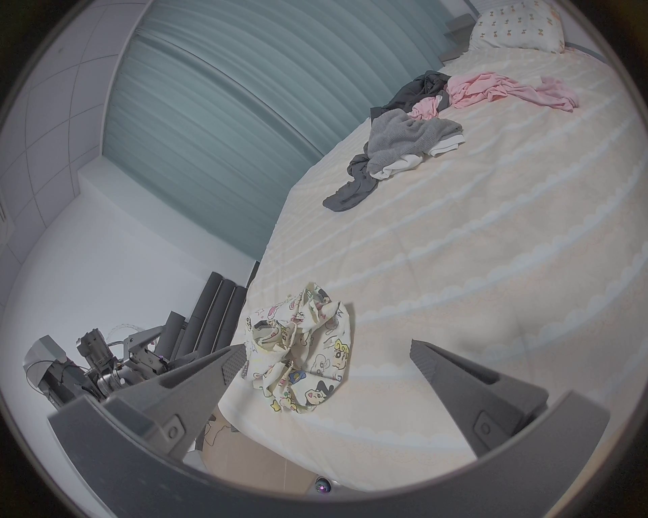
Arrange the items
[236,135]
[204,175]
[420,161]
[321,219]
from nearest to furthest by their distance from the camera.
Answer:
[420,161] → [321,219] → [236,135] → [204,175]

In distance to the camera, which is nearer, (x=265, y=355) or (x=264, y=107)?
(x=265, y=355)

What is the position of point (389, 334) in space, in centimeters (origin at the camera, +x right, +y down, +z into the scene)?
(8.4, 9.5, 20.3)

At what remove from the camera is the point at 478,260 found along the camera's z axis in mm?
161

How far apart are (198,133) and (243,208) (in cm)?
92.5

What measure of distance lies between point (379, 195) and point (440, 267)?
245mm

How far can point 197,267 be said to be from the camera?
185.0 cm

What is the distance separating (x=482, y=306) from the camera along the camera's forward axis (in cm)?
13.7

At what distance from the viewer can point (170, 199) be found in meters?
1.64

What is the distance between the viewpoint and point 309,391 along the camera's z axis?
8.30 inches

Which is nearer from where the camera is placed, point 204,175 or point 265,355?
point 265,355

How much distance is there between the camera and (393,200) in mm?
335

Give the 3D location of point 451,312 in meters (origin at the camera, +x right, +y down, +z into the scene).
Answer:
(0.140, 0.058, 0.160)

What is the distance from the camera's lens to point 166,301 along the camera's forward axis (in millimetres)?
1484

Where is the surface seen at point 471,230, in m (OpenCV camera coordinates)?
(0.192, -0.037, 0.183)

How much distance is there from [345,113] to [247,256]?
210.5 centimetres

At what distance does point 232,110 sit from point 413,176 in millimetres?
1617

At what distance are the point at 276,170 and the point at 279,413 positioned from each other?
1.74 meters

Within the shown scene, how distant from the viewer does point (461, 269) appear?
0.17m

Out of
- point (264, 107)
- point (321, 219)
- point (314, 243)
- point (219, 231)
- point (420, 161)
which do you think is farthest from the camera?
point (219, 231)

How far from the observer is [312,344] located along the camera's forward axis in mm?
281

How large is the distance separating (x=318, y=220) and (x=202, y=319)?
5.933 ft

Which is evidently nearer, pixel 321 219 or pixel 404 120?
pixel 404 120
